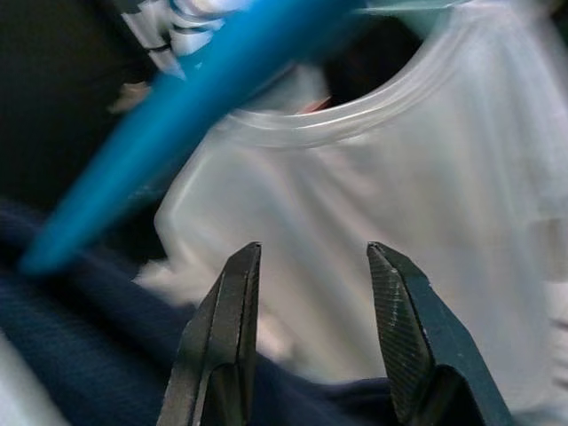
- What's the camera's distance to the spot at x=382, y=108?
- 307 mm
- Compute the depth of the spot at x=429, y=79 in camera coordinates.
- 301 mm
- Which is nearer in depth, the spot at x=272, y=153 or the spot at x=399, y=378?
- the spot at x=399, y=378
- which is nearer, the spot at x=337, y=174 or the spot at x=215, y=367
- the spot at x=215, y=367
- Check whether the distance from the camera to the spot at x=388, y=319 is below 68 mm. True or false?
- false
